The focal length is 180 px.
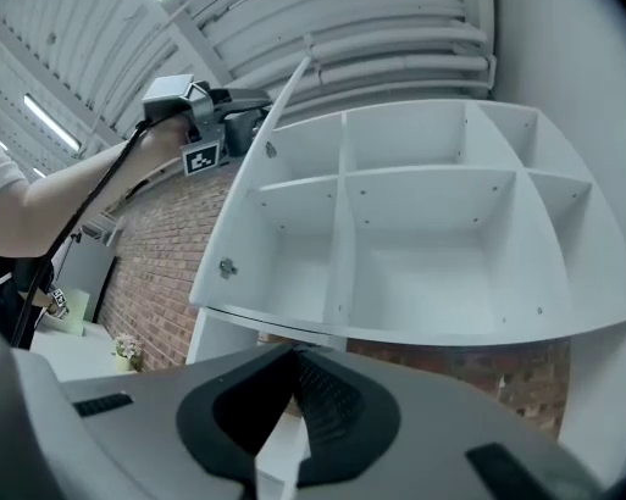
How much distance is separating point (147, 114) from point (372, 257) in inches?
23.83

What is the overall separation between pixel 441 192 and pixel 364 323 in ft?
1.261

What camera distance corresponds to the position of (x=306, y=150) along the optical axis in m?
0.685

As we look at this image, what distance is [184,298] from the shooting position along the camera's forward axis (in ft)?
2.680

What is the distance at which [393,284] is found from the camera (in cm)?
50.1

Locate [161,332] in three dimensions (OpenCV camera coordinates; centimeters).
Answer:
(-83.0, 46.2, 77.0)

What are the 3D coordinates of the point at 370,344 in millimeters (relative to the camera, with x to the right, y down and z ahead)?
(175, 279, 506)

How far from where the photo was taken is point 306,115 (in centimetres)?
111.2

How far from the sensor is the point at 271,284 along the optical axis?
610mm

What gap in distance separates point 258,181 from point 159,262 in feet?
3.518

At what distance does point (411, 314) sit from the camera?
0.453 meters

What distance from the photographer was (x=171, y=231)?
1.150 m

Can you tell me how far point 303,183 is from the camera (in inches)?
17.13

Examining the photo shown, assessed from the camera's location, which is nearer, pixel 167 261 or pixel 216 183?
pixel 167 261

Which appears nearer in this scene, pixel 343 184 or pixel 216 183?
pixel 343 184

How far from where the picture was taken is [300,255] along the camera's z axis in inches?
24.77

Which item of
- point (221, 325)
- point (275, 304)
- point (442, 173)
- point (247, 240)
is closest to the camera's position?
point (442, 173)

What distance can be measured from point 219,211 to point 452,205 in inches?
43.97

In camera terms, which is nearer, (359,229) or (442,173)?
(442,173)

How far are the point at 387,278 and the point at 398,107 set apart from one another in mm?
533

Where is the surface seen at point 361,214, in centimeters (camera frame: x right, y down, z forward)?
(13.8, -10.1, 51.0)

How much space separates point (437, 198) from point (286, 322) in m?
0.439

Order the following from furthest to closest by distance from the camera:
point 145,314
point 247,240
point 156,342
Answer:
point 145,314 → point 156,342 → point 247,240
